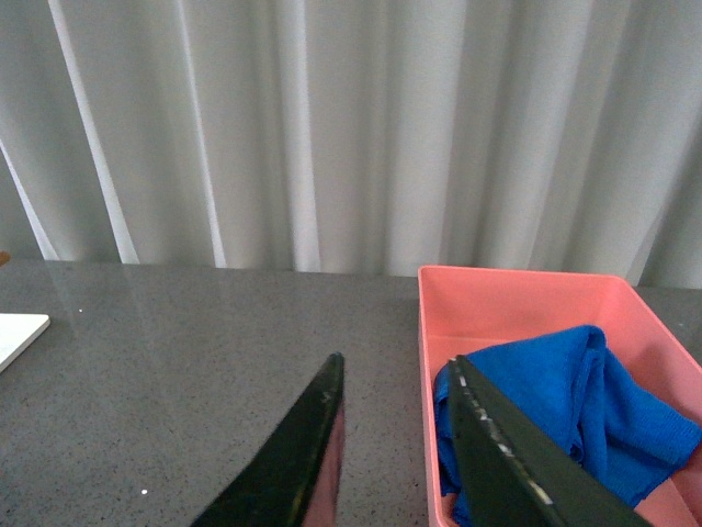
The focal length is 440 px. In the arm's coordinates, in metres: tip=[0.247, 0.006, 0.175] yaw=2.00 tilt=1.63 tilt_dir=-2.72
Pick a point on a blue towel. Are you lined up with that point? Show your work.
Blue towel: pixel (570, 407)
Where the gripper would land if lowered vertically: below the image
Error right in the image ≈ 0.177 m
Error up in the image ≈ 0.200 m
Image right, in the arm's axes = (cos(yaw), sin(yaw)) = (cos(2.00), sin(2.00)) = (-0.416, 0.909)
Image up, in the arm's axes = (-sin(yaw), cos(yaw)) = (-0.909, -0.416)
Move = error right · image right + error up · image up = 0.177 · (-0.416, 0.909) + 0.200 · (-0.909, -0.416) = (-0.255, 0.078) m
New position = tip + move = (0.247, 0.006) + (-0.255, 0.078) = (-0.008, 0.084) m
Length of the move = √((-0.255)² + 0.078²) = 0.267 m
Lined up (within 0.02 m)? 0.267 ≥ 0.02, so no
